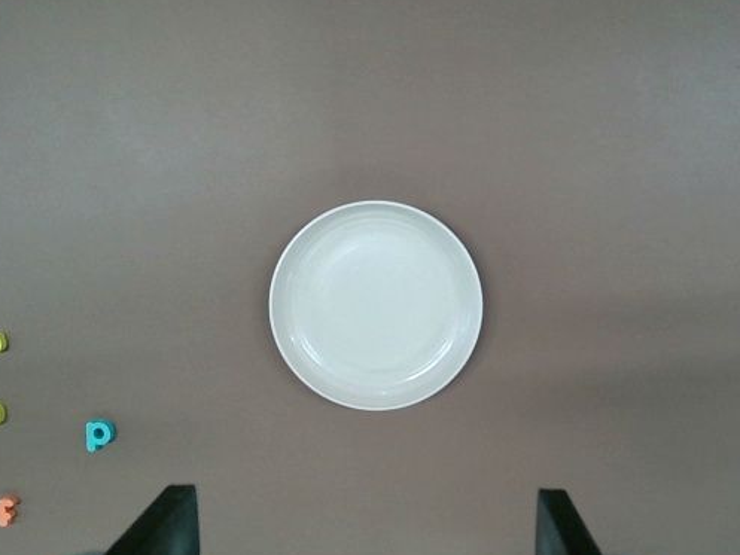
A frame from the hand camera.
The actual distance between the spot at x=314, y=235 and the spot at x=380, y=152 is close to 9.9 cm.
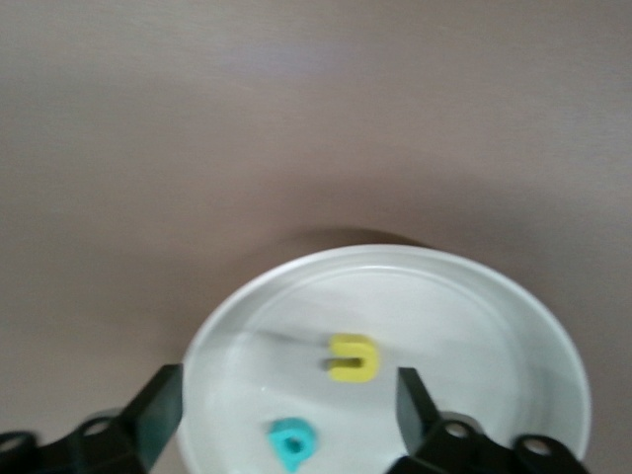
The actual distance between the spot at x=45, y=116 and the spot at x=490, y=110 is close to 20.6 cm.
